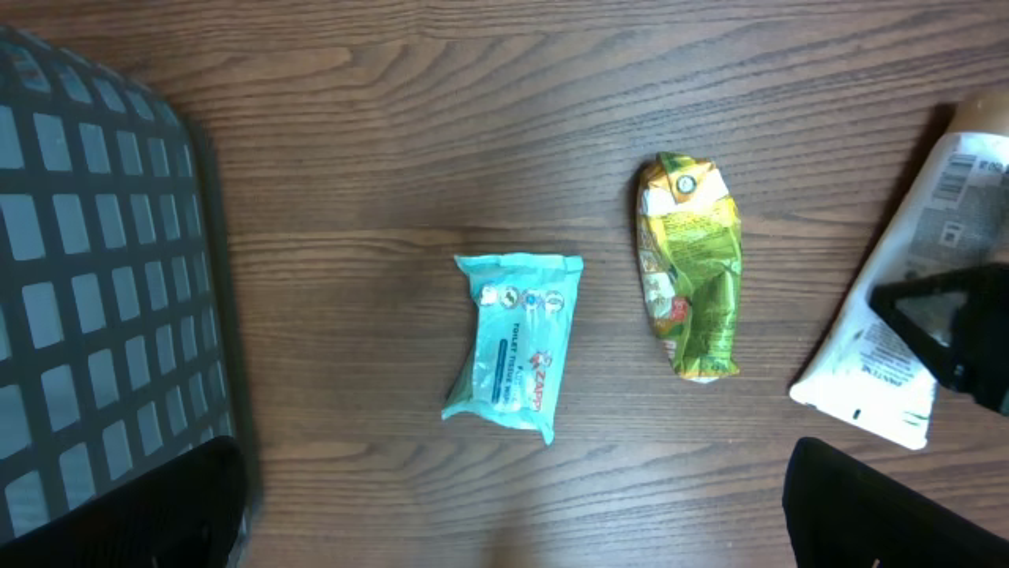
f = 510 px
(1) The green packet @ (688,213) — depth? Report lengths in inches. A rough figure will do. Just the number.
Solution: 11
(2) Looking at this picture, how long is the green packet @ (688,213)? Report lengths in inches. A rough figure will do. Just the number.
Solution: 5
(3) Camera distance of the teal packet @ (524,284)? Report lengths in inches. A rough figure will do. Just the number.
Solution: 13
